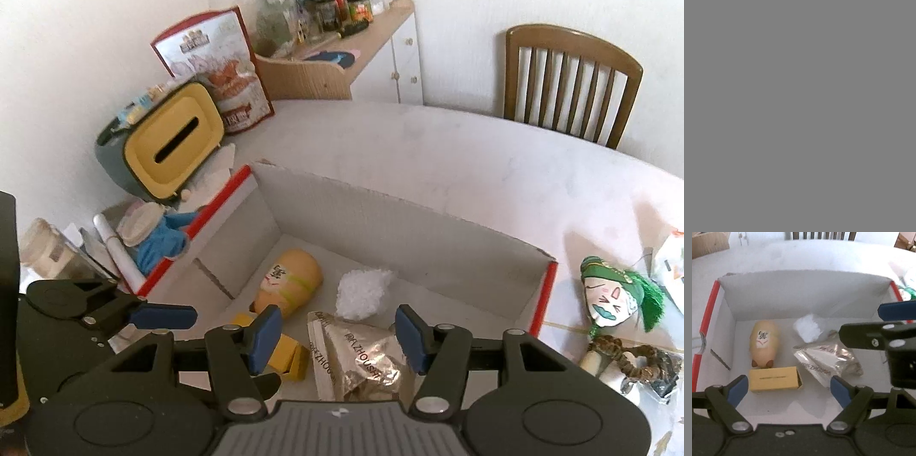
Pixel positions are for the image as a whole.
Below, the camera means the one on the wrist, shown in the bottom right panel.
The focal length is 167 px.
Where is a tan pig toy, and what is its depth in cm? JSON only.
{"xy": [765, 341], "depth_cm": 21.8}
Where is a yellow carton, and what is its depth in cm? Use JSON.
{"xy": [775, 378], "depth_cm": 21.0}
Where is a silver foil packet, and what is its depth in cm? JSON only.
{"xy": [827, 359], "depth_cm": 21.4}
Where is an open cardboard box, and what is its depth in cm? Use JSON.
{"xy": [805, 290], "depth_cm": 23.4}
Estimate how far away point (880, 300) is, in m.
0.24
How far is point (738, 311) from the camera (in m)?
0.26
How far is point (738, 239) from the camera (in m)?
0.60
